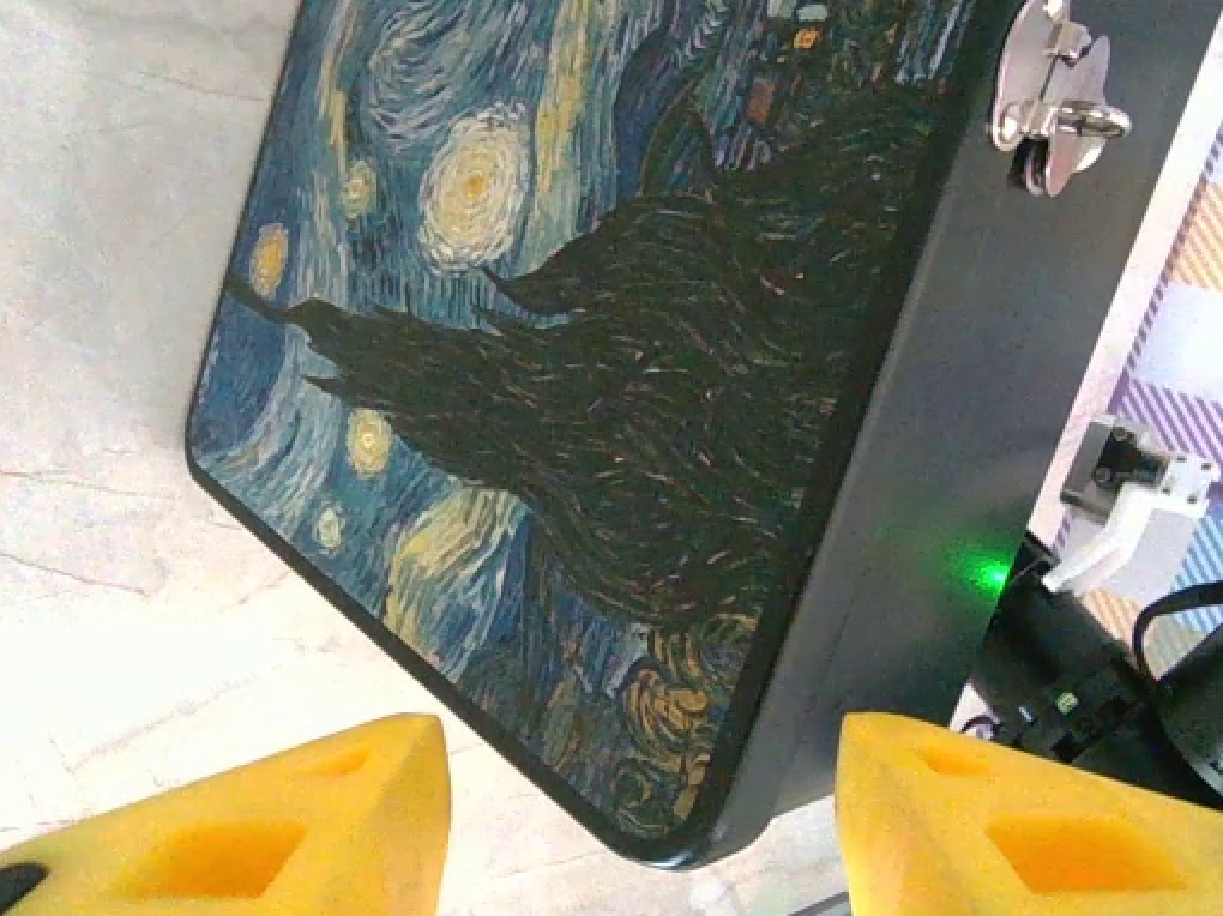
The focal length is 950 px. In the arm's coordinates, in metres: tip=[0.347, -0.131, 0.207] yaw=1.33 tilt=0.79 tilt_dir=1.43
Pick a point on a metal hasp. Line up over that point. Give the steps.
Metal hasp: at (1051, 113)
Where the gripper would land: (64, 346)
Offset right in the picture ≈ 0.078 m
Offset up in the picture ≈ 0.056 m
Picture right, in the arm's axes = (cos(yaw), sin(yaw)) = (cos(1.33), sin(1.33)) = (0.238, 0.971)
Picture up, in the arm's axes = (-sin(yaw), cos(yaw)) = (-0.971, 0.238)
Move = offset right * picture right + offset up * picture up = 0.078 * (0.238, 0.971) + 0.056 * (-0.971, 0.238) = (-0.036, 0.089) m
Goal = tip + move = (0.347, -0.131) + (-0.036, 0.089) = (0.311, -0.042) m
Length of the move = sqrt((-0.036)^2 + 0.089^2) = 0.096 m
Lined up to begin with (within 0.02 m)? 0.096 >= 0.02, so no
